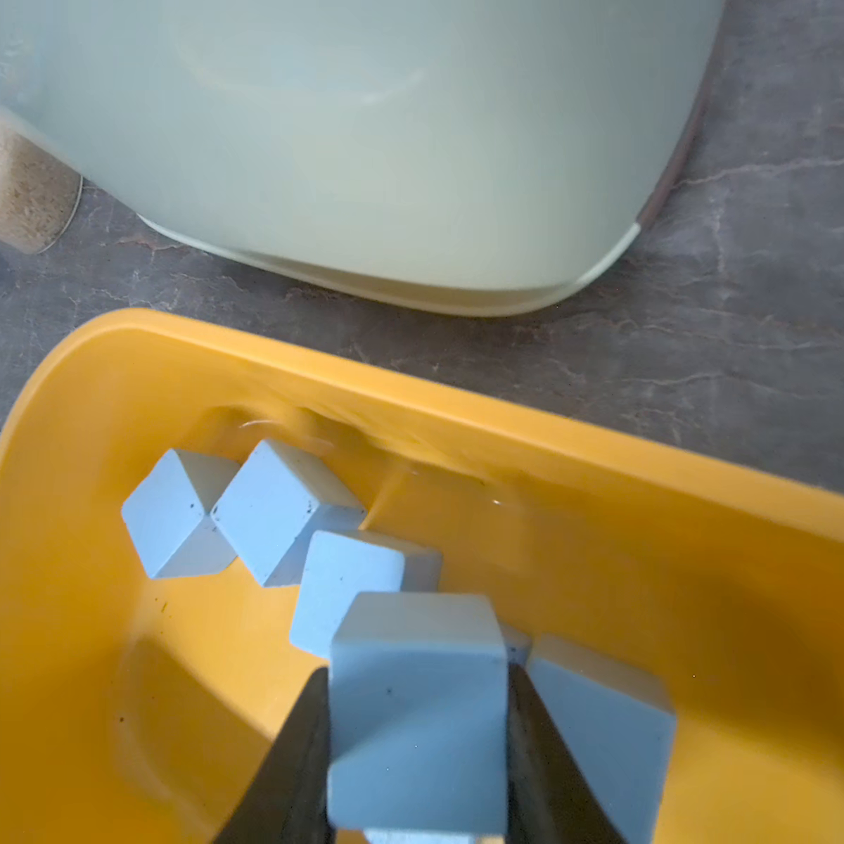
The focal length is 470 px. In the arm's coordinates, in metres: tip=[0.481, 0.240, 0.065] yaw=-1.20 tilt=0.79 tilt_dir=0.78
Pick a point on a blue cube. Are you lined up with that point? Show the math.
Blue cube: at (411, 744)
Going straight down, the gripper lands at: (417, 689)
Error right in the picture: about 0.005 m
Error up in the picture: about -0.004 m
Picture right, in the arm's axes = (cos(yaw), sin(yaw)) = (cos(-1.20), sin(-1.20)) = (0.362, -0.932)
Picture up, in the arm's axes = (-sin(yaw), cos(yaw)) = (0.932, 0.362)
Move = error right * picture right + error up * picture up = 0.005 * (0.362, -0.932) + (-0.004) * (0.932, 0.362) = (-0.002, -0.006) m
Goal = tip + move = (0.481, 0.240) + (-0.002, -0.006) = (0.479, 0.234) m
Length of the move = sqrt((-0.002)^2 + (-0.006)^2) = 0.006 m
Lined up (within 0.02 m)? 0.006 < 0.02, so yes
